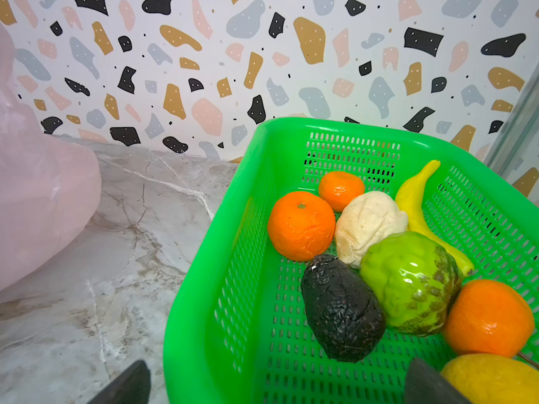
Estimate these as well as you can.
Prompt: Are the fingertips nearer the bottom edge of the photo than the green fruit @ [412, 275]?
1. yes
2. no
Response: 1

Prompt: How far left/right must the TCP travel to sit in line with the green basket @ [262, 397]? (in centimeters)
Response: Left: 1.2 centimetres

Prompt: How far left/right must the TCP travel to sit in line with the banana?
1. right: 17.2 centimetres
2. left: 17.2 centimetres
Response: 1

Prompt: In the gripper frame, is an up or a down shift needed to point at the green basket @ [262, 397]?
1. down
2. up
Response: 1

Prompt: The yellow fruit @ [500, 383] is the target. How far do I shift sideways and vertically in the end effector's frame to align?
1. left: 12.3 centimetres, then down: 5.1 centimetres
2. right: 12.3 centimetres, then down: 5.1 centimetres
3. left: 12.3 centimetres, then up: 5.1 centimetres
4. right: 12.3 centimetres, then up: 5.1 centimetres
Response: 2

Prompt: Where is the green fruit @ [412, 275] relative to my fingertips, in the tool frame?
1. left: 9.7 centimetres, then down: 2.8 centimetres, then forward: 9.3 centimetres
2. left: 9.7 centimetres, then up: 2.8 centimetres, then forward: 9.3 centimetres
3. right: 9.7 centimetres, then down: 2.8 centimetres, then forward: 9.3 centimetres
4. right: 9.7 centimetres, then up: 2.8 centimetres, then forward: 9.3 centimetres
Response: 3

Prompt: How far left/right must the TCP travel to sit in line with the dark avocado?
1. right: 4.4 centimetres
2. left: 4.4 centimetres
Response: 1

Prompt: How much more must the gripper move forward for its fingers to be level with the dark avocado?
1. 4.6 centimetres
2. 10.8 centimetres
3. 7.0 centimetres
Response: 3

